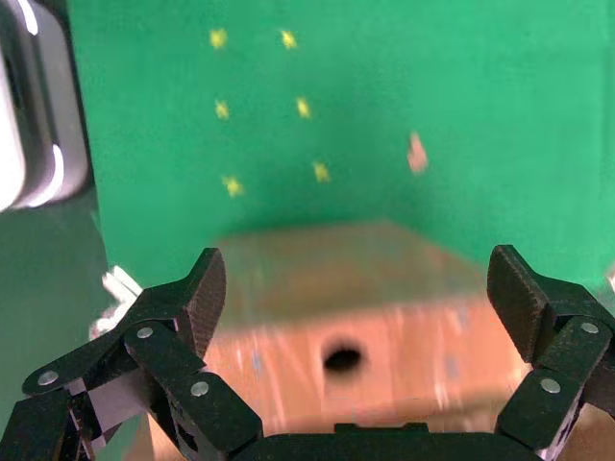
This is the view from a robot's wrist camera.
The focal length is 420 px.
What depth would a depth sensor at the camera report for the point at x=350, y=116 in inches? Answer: 16.1 inches
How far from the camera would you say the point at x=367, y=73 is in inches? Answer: 15.8 inches
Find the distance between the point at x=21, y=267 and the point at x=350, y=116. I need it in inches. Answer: 14.4 inches
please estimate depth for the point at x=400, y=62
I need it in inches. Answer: 15.6 inches
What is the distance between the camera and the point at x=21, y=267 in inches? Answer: 17.4 inches
